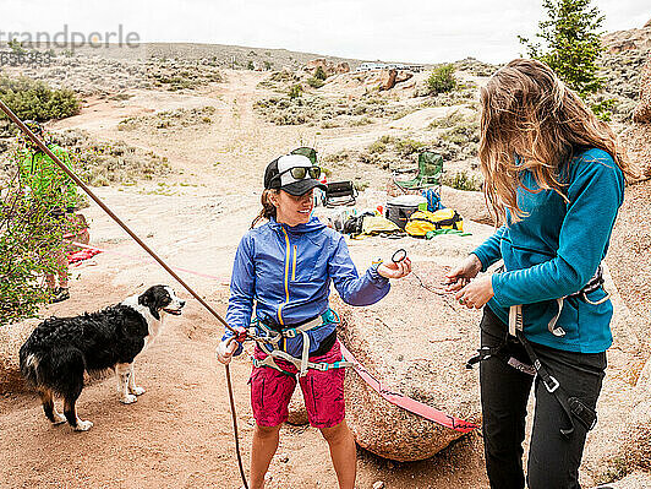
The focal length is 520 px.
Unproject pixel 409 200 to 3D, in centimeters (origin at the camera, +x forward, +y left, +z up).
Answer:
(1018, -166, 87)

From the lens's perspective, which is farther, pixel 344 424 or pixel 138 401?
pixel 138 401

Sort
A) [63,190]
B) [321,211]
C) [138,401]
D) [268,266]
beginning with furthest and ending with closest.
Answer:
[321,211], [63,190], [138,401], [268,266]

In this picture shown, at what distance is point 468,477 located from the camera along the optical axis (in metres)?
3.18

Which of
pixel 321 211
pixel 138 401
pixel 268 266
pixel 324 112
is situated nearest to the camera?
pixel 268 266

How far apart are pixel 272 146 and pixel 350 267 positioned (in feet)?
76.0

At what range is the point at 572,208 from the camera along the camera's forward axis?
171cm

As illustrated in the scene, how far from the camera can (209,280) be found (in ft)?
24.1

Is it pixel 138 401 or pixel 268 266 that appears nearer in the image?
pixel 268 266

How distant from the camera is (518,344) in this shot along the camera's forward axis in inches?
80.9

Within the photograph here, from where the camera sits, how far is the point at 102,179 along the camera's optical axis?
710 inches

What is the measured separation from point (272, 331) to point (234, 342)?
0.64 ft

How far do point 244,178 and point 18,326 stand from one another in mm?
15610

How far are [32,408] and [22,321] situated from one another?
34.2 inches

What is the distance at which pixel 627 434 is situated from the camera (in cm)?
254

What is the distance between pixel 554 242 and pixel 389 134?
2310cm

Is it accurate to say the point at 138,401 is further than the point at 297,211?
Yes

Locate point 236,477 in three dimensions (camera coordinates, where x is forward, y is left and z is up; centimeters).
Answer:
(328, 56, -148)

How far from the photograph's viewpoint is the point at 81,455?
3406 mm

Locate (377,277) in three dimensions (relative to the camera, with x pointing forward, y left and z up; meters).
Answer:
(2.30, -0.23, -0.15)

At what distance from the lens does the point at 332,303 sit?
3849mm

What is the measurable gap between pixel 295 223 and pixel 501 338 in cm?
106

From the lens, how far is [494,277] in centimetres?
192
